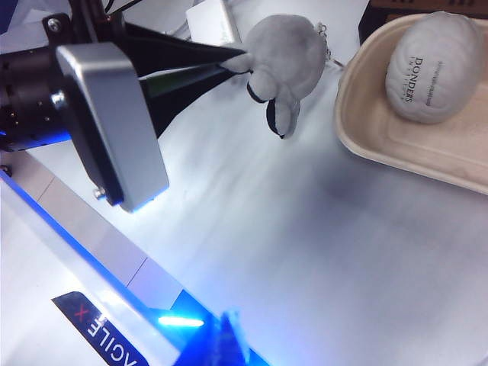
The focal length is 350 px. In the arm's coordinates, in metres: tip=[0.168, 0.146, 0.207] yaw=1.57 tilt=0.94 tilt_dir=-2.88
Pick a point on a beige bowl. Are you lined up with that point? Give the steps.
Beige bowl: pixel (447, 150)
Spot straight below the gripper: (323, 312)
Gap right in the picture ≈ 0.101 m
Gap up in the picture ≈ 0.117 m
Picture right, in the arm's axes = (cos(yaw), sin(yaw)) = (cos(1.57), sin(1.57)) = (0.001, 1.000)
Picture up, in the arm's axes = (-sin(yaw), cos(yaw)) = (-1.000, 0.001)
Move = gap right × picture right + gap up × picture up = 0.101 × (0.001, 1.000) + 0.117 × (-1.000, 0.001) = (-0.117, 0.101) m
Target = tip + move = (0.168, 0.146) + (-0.117, 0.101) = (0.051, 0.247) m
Length of the move = √((-0.117)² + 0.101²) = 0.155 m
Lined up (within 0.02 m)? 0.155 ≥ 0.02, so no
